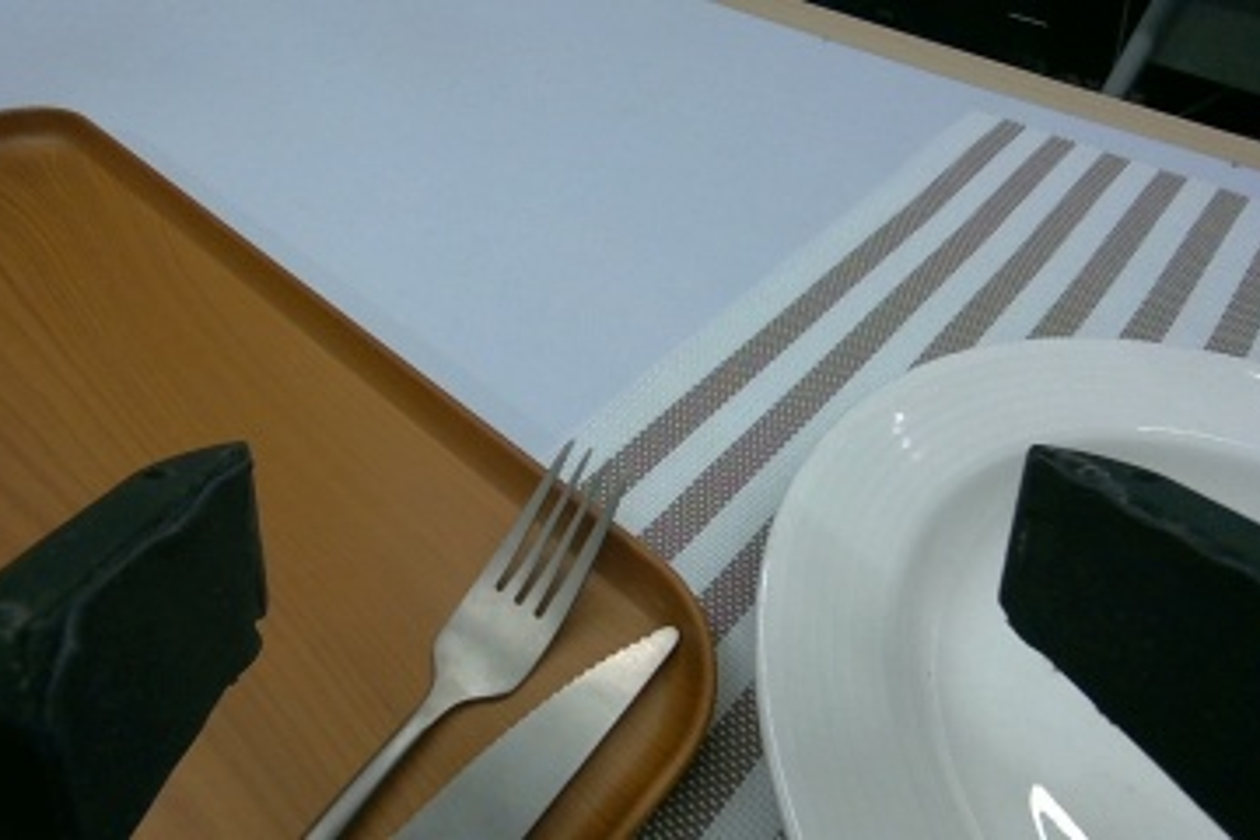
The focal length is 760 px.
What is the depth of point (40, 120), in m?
0.329
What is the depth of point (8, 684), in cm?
5.1
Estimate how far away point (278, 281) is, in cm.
25.8
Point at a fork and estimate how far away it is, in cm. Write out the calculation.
Position in the image: (495, 638)
Edges: (439, 639), (512, 688)
Size in the image = √((512 - 439)² + (688 - 639)²) = 88 px
Real size ≈ 2.1 cm
Distance = focal length × real size / size in the image = 760 × 2.1 / 88 = 18.1 cm
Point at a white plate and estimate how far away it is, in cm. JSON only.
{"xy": [936, 740], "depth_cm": 15.3}
